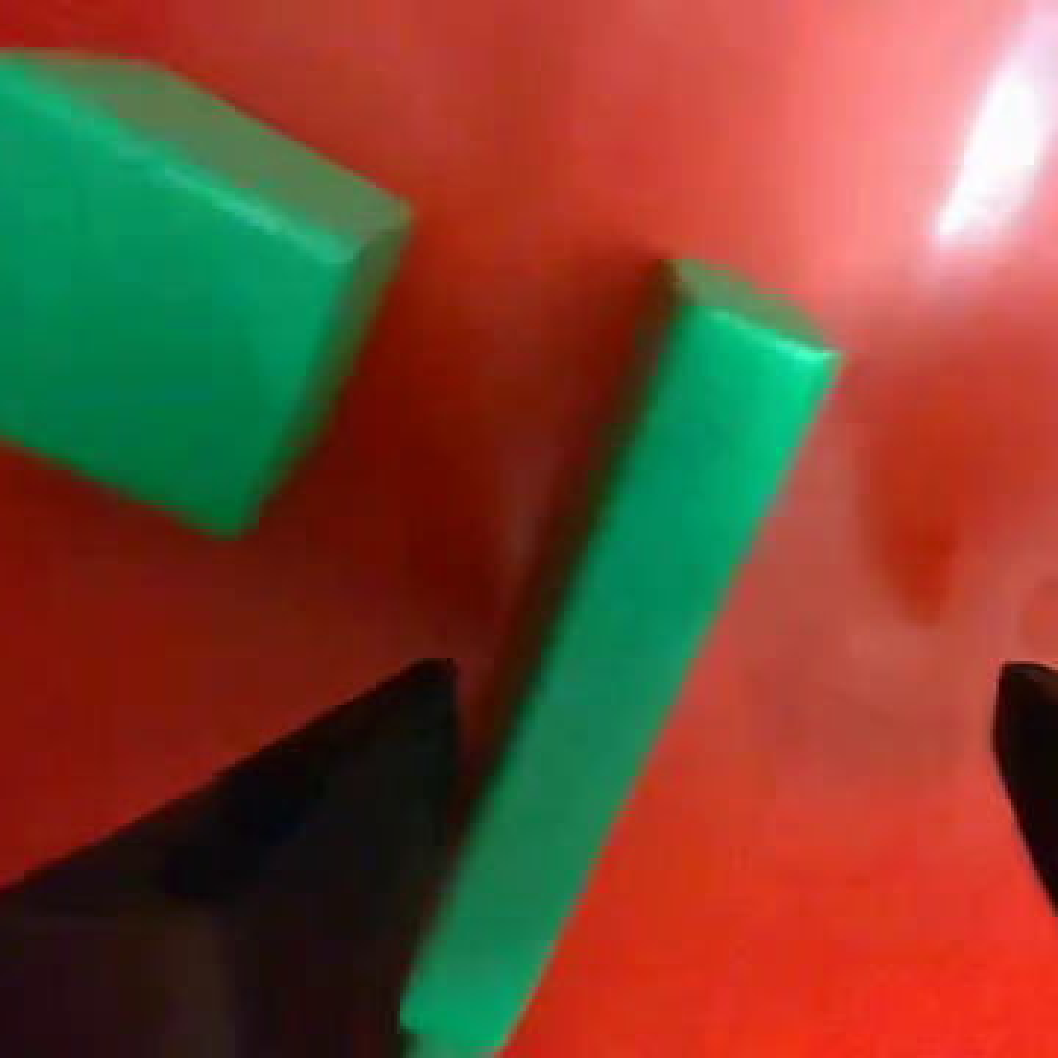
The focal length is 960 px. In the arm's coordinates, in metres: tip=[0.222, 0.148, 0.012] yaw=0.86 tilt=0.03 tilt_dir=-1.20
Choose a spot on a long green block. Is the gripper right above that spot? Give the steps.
Long green block: at (612, 662)
Spot straight below the gripper: (721, 629)
Gap right in the picture ≈ -0.013 m
Gap up in the picture ≈ 0.013 m, ignoring height (the point only appears below the landing spot because of the viewpoint)
Picture right, in the arm's axes = (cos(yaw), sin(yaw)) = (cos(0.86), sin(0.86)) = (0.652, 0.758)
Picture up, in the arm's axes = (-sin(yaw), cos(yaw)) = (-0.758, 0.652)
Move = gap right × picture right + gap up × picture up = -0.013 × (0.652, 0.758) + 0.013 × (-0.758, 0.652) = (-0.018, -0.001) m
Target = tip + move = (0.222, 0.148) + (-0.018, -0.001) = (0.204, 0.147) m
Length of the move = √((-0.018)² + (-0.001)²) = 0.018 m
Lined up (within 0.02 m)? 0.018 < 0.02, so yes
